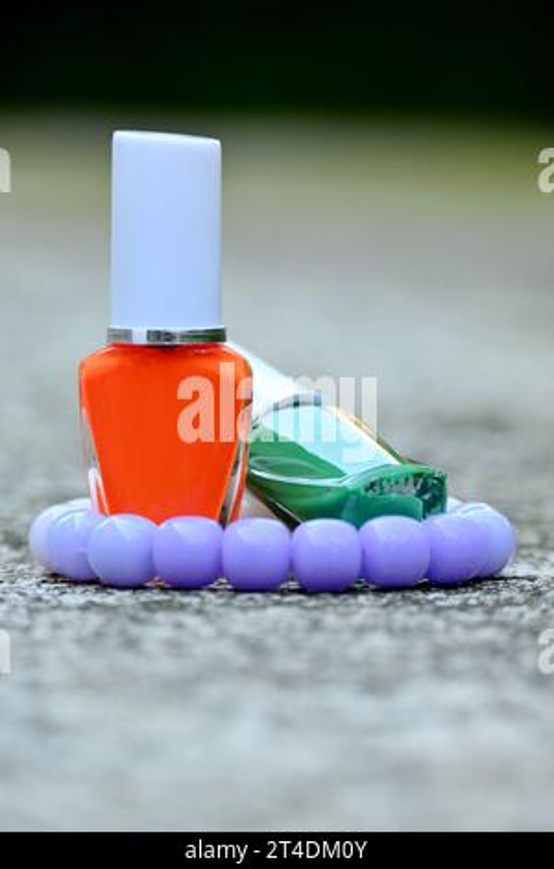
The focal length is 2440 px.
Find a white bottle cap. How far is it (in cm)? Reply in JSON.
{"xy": [165, 237], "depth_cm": 36.6}
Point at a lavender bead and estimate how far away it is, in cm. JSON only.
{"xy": [255, 553], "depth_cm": 35.4}
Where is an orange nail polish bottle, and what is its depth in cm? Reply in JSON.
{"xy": [165, 342], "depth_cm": 36.5}
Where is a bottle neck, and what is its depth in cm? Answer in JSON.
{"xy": [165, 335], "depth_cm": 36.5}
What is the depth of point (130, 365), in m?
0.367
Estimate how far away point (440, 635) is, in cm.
33.8
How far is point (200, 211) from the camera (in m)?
0.368
